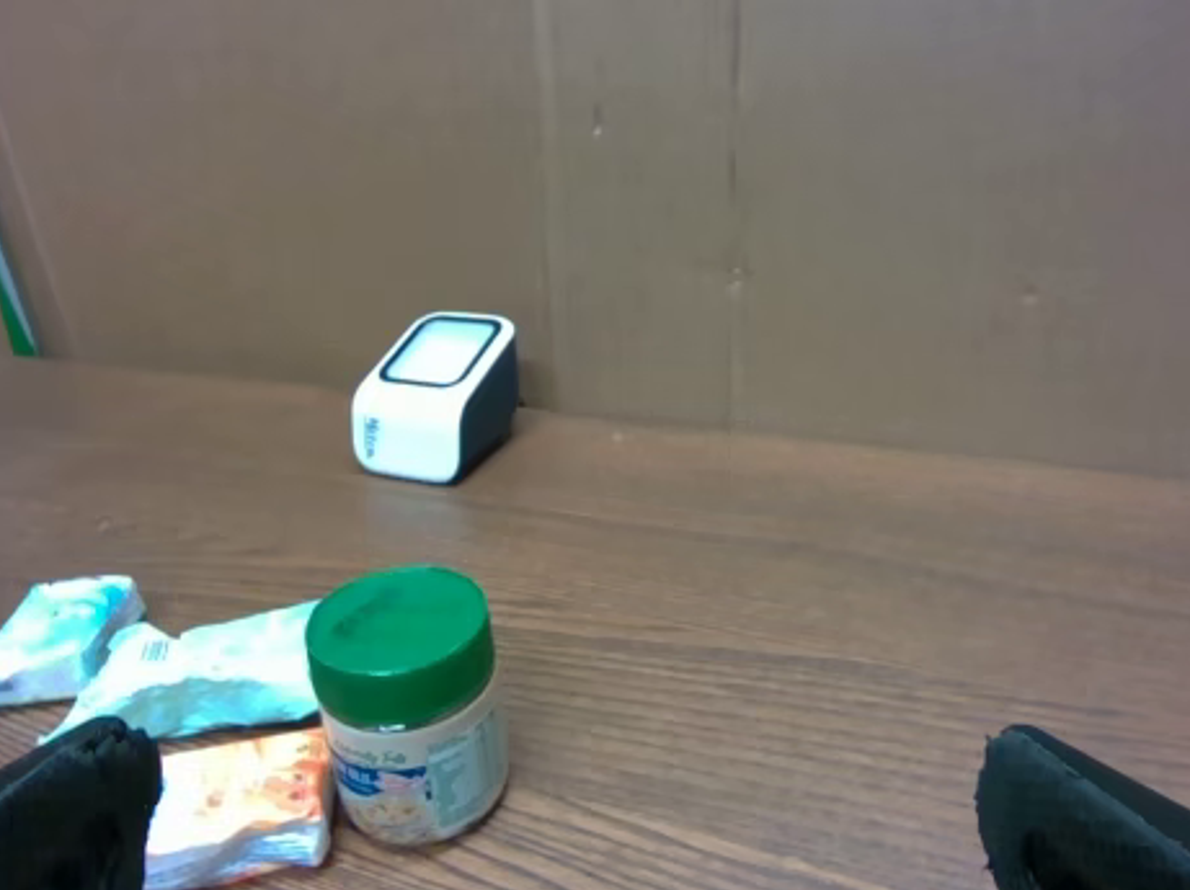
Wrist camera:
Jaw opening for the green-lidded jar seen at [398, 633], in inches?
~2.4 inches.
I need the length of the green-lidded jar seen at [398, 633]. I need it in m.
~0.099 meters.
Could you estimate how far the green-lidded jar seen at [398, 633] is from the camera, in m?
~0.293 meters.
